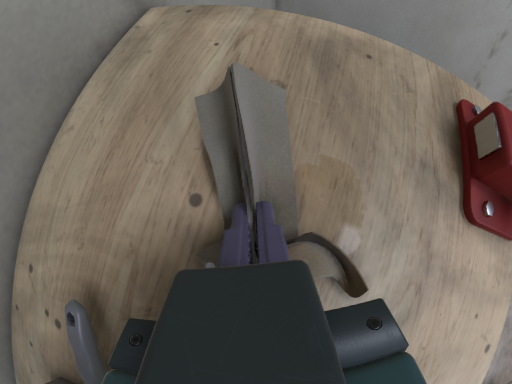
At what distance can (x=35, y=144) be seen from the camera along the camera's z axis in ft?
0.625

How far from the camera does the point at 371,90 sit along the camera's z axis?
8.31 inches

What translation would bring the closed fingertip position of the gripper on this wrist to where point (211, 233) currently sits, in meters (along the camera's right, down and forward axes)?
(-0.034, 0.018, 0.012)

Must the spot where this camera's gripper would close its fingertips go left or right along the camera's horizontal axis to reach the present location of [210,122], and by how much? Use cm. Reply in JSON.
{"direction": "left", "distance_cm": 4.1}

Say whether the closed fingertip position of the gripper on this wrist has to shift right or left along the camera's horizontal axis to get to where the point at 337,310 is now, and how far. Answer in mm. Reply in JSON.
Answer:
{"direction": "right", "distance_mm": 25}

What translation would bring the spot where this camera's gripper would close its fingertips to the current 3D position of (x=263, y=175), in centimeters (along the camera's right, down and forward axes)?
(0.8, -2.8, 1.1)

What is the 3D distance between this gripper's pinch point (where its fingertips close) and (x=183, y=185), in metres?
0.068

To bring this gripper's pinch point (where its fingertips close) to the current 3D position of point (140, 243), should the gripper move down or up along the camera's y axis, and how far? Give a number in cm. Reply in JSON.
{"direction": "down", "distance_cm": 3.0}

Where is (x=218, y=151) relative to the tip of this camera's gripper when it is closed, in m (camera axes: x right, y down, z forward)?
(-0.029, -0.049, 0.018)

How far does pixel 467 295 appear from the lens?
0.149 metres

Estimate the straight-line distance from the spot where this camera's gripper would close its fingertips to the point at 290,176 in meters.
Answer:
0.042

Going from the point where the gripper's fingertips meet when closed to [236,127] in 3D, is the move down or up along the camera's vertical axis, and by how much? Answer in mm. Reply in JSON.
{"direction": "up", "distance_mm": 68}

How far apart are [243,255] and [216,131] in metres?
0.129

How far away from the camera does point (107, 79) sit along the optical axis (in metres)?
0.235

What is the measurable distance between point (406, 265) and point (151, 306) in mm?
225

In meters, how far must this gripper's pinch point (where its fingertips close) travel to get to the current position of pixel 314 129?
0.097

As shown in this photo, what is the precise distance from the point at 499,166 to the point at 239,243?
24.7 cm

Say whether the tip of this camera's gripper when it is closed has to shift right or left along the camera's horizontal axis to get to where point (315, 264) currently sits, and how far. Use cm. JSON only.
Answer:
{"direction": "right", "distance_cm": 3.9}

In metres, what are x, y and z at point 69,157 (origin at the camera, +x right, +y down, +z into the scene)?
(-0.223, -0.041, 0.207)

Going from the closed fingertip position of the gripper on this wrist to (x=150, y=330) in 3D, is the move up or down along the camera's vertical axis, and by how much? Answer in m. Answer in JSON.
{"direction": "down", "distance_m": 0.026}
